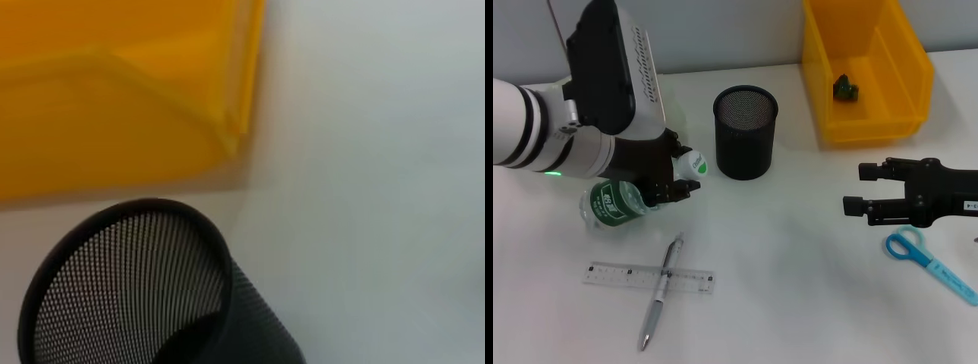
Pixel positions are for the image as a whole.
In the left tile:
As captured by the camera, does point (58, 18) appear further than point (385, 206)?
Yes

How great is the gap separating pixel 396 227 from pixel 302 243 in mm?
46

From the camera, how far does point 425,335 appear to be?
32.3 cm

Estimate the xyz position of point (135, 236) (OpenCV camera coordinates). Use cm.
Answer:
(-4.2, 2.2, 29.6)

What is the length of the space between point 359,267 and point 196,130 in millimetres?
101

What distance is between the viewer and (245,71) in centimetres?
40.0

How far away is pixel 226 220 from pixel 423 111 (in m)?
0.116

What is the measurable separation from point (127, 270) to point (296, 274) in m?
0.091

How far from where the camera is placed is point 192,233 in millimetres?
284

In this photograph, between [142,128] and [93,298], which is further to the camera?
[142,128]

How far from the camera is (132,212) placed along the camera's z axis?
0.287 metres

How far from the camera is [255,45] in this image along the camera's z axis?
1.369 feet

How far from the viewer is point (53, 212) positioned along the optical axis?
444 millimetres

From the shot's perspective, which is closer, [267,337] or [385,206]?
[267,337]

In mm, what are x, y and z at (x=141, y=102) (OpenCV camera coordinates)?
(-48, -37, 352)

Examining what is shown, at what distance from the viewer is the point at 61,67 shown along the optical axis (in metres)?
0.333

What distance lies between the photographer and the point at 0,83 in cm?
35.0
